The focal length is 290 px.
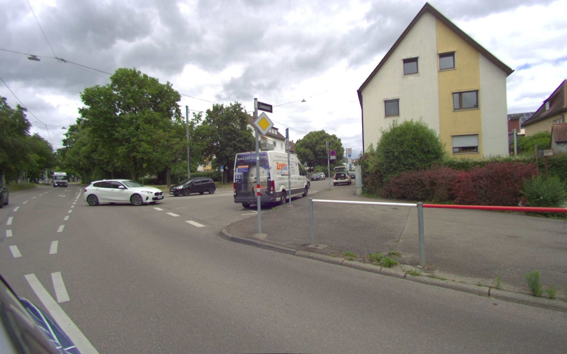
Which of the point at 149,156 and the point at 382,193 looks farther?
the point at 149,156

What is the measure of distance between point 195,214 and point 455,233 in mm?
10555

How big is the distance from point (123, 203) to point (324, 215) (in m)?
11.7

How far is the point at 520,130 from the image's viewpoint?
21.8 meters

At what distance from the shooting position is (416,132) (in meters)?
13.1

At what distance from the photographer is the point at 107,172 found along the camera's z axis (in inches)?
2012

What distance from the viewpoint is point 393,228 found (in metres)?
7.70

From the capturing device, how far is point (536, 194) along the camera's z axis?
869 centimetres

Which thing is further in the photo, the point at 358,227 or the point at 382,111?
the point at 382,111

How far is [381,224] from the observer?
842cm

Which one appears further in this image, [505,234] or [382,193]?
[382,193]

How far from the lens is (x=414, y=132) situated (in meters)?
13.1

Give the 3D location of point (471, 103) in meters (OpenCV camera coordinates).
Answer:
(14.66, -5.41, 22.45)

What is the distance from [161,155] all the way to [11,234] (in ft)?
76.4

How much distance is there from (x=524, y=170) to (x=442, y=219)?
331cm

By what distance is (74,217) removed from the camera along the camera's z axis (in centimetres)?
1374

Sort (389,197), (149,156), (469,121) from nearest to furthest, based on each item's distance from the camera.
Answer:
(389,197) < (469,121) < (149,156)

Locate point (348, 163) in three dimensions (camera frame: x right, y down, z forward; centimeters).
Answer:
(847, -148, 3574)

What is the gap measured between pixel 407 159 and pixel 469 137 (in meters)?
9.03

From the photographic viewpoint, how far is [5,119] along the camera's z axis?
38732 millimetres

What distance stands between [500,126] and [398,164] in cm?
1017

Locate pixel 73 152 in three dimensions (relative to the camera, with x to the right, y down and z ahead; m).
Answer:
(-47.43, -5.30, 67.84)

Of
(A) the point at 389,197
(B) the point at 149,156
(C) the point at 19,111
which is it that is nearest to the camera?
(A) the point at 389,197
